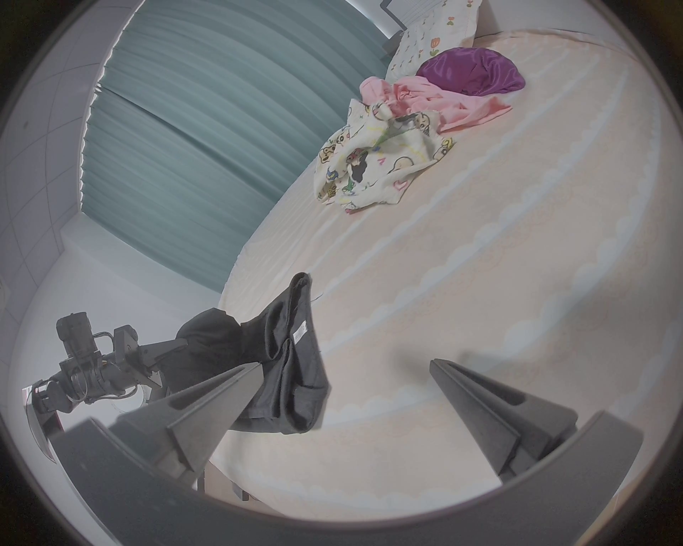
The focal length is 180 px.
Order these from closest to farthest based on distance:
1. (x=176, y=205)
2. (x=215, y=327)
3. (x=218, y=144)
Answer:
(x=215, y=327) < (x=218, y=144) < (x=176, y=205)

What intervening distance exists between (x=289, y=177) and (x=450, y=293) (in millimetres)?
1686

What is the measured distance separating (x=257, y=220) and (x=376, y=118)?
71.72 inches

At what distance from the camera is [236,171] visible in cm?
135.3

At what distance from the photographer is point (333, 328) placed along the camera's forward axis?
21.1 cm

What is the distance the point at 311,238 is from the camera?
0.39 m

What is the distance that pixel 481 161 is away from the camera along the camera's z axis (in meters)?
0.15

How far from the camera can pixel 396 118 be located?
207 millimetres

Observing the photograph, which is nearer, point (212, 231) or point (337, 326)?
point (337, 326)

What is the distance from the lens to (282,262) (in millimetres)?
455

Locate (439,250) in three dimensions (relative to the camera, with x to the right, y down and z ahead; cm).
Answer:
(9.0, -2.1, 15.4)

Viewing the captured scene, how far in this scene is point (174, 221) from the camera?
1.55 metres

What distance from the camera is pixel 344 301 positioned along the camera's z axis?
219 millimetres

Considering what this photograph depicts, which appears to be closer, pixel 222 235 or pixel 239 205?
pixel 239 205

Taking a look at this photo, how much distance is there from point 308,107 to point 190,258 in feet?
7.00

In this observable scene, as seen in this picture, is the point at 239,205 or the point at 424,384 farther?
the point at 239,205

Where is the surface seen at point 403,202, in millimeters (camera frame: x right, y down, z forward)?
(81, -92, 221)

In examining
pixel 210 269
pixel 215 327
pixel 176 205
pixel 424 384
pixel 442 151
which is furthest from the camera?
pixel 210 269

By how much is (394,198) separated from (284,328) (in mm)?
246

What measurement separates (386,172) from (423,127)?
9.0cm

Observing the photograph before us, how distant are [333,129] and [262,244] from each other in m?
1.13

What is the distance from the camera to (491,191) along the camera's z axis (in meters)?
0.13

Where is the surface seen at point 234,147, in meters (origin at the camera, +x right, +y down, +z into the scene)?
(-0.872, -1.040, 1.202)
